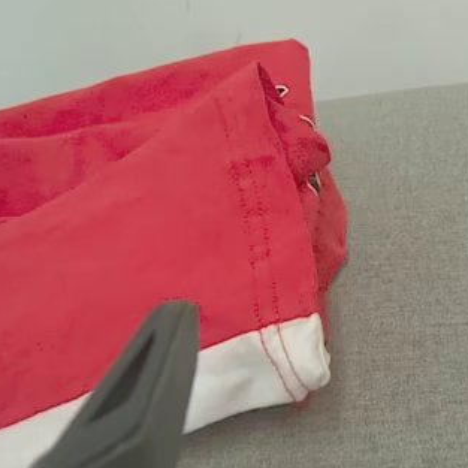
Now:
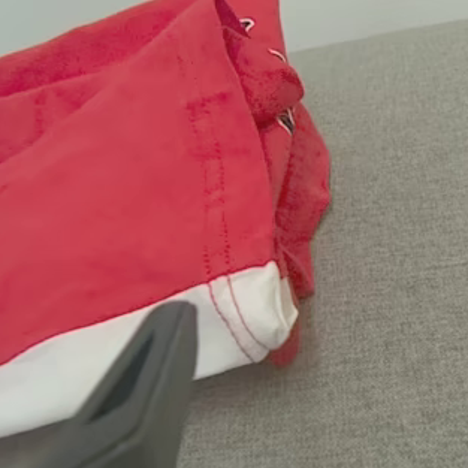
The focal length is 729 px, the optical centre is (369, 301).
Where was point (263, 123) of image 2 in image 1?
[299, 185]
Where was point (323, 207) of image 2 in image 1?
[340, 260]
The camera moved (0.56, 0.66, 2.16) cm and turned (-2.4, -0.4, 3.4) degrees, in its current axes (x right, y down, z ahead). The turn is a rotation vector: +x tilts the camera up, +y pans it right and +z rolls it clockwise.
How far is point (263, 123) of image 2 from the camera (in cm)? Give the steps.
Match in image 1: (299, 185)
Lens distortion: small
Corrected for the turn = (299, 185) rotated by (2.4, 0.4, -3.4) degrees = (296, 158)
Disparity in y = 158 - 123 = 35 px
Pixels from centre = 158 - 301 = -143 px
Depth = (focal length * move down - pixels from centre * move ahead) / disparity = (729 * 0.66 - (-143) * 2.16) / 35 = (481.14 - (-308.88)) / 35 = 790.02 / 35 = 22.6 cm
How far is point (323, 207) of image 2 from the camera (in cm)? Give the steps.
Match in image 1: (340, 260)
Lens distortion: small
Corrected for the turn = (340, 260) rotated by (2.4, 0.4, -3.4) degrees = (342, 231)
Disparity in y = 231 - 207 = 24 px
Pixels from centre = 231 - 301 = -70 px
Depth = (focal length * move down - pixels from centre * move ahead) / disparity = (729 * 0.66 - (-70) * 2.16) / 24 = (481.14 - (-151.2)) / 24 = 632.34 / 24 = 26.3 cm
